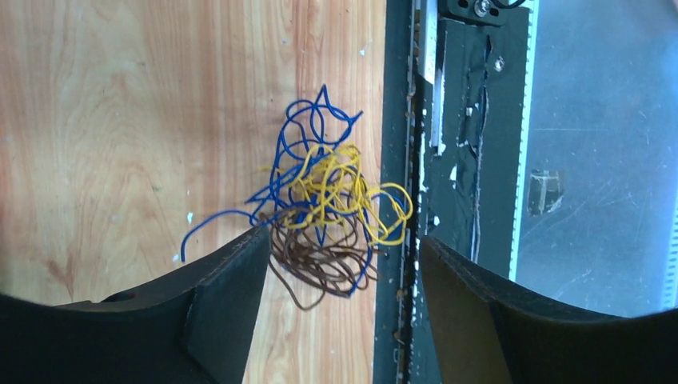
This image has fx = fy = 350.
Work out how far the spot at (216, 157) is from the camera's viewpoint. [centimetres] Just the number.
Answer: 21.6
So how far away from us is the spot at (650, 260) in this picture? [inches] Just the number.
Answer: 19.0
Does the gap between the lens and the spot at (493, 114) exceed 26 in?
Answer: no
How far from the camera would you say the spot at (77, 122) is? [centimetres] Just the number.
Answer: 18.2
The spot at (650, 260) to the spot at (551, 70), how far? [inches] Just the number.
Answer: 13.6
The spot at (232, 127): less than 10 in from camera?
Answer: yes
